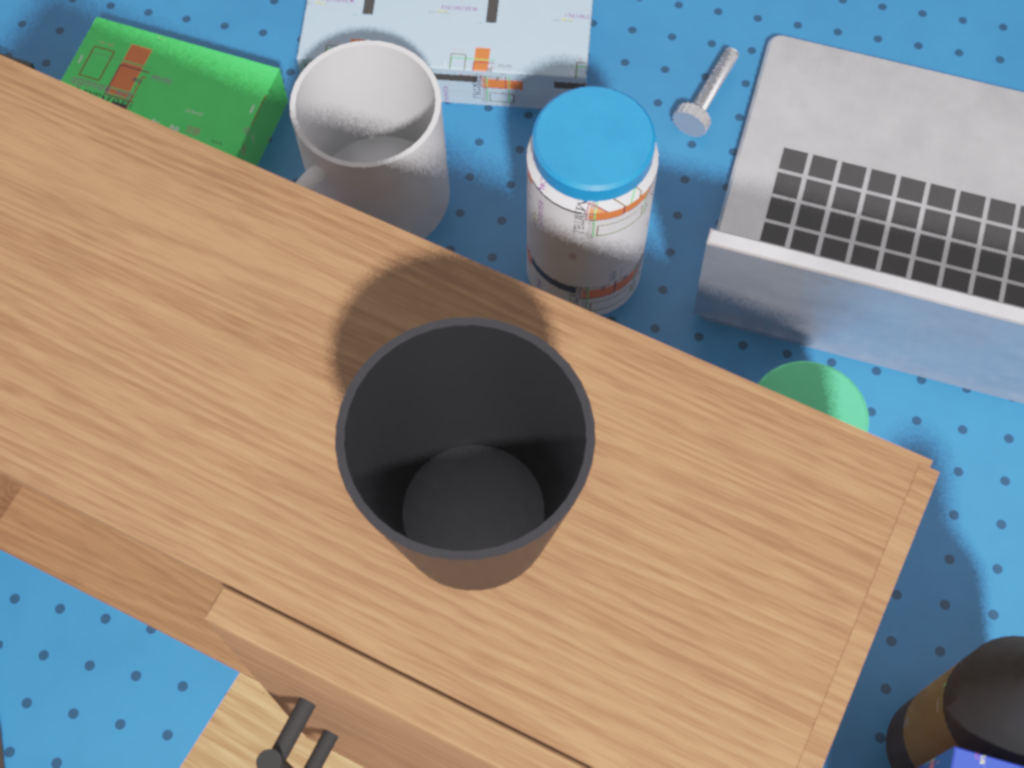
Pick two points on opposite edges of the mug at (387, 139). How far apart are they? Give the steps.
True span ≈ 8.4 cm
Edges: (299, 147), (443, 135)
Span in the image = √((443 − 299)² + (147 − 135)²) = 144 px
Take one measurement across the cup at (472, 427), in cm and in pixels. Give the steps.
True span ≈ 8.5 cm
Edges: (394, 545), (534, 335)
Span in the image = √((534 − 394)² + (545 − 335)²) = 252 px
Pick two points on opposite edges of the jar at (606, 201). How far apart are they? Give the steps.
True span ≈ 6.9 cm
Edges: (527, 189), (650, 208)
Span in the image = √((650 − 527)² + (208 − 189)²) = 124 px
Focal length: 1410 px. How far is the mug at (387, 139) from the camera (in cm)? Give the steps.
Depth = focal length × true span / span in the image = 1410 × 8.4 / 144 = 82.2 cm
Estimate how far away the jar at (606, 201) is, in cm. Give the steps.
Depth = focal length × true span / span in the image = 1410 × 6.9 / 124 = 78.5 cm
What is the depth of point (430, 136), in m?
0.812
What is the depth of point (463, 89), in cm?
92.2
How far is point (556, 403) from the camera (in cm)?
48.8
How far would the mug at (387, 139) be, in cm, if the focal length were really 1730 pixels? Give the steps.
Depth = focal length × true span / span in the image = 1730 × 8.4 / 144 = 100.9 cm
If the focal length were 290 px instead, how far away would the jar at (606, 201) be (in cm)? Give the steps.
Depth = focal length × true span / span in the image = 290 × 6.9 / 124 = 16.1 cm
